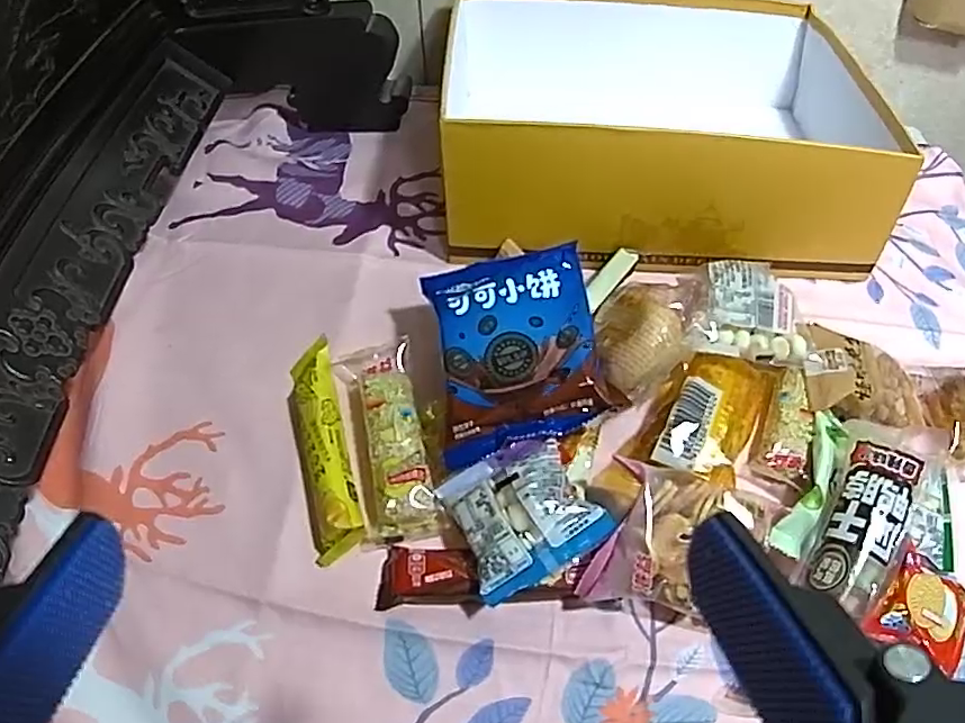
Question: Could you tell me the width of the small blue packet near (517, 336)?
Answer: 8.0 cm

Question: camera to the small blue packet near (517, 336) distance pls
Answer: 36.8 cm

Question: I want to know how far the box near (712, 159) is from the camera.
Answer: 38.0 cm

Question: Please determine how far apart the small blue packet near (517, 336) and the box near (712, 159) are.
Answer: 16.4 cm

